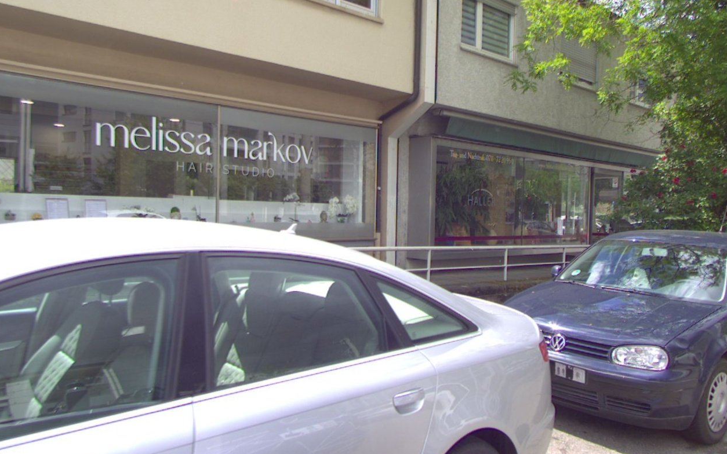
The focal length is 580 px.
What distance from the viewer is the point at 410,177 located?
11655mm

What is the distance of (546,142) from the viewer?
13.7 meters

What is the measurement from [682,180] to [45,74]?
10601mm

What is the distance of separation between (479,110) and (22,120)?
391 inches

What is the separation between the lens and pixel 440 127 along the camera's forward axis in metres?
12.2

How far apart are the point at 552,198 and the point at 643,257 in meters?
8.33

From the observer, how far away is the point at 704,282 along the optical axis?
577 cm

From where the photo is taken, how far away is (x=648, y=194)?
37.5 ft

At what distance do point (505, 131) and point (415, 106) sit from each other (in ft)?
9.84

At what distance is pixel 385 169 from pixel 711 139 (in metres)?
7.35

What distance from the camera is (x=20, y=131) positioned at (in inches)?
515

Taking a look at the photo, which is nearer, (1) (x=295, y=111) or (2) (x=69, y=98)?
(2) (x=69, y=98)

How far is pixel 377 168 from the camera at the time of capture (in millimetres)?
10773

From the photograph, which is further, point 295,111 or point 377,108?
point 377,108

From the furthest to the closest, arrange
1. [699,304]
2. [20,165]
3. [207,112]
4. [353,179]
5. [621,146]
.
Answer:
[621,146]
[20,165]
[353,179]
[207,112]
[699,304]

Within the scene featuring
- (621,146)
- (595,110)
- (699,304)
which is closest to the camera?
(699,304)

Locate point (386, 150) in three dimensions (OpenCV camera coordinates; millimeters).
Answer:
(423, -1409, 11019)

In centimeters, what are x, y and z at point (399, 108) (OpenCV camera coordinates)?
(63, -208, 1055)

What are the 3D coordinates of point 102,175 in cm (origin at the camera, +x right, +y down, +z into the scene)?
(-631, -120, 1357)

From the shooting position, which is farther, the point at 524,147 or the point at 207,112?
the point at 524,147

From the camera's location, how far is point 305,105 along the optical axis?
987cm

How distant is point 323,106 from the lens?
33.2 ft

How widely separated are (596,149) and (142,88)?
39.8 feet
